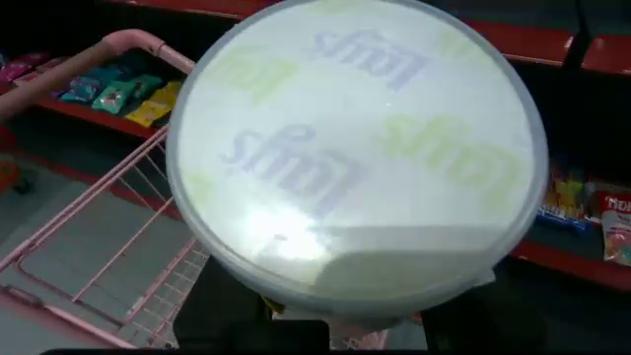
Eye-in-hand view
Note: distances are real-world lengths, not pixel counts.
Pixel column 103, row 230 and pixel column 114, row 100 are 559 millimeters apart.
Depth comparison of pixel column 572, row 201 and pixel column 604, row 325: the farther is pixel column 604, row 325.
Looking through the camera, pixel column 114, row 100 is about 1031 millimeters away.
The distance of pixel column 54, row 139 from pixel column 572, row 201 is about 2054 millimeters.
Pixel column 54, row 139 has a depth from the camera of 1552 millimeters.
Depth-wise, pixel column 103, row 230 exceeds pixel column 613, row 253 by 646 millimeters.
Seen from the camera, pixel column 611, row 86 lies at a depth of 661 millimeters.
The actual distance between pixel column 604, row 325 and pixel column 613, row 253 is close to 465 millimeters.
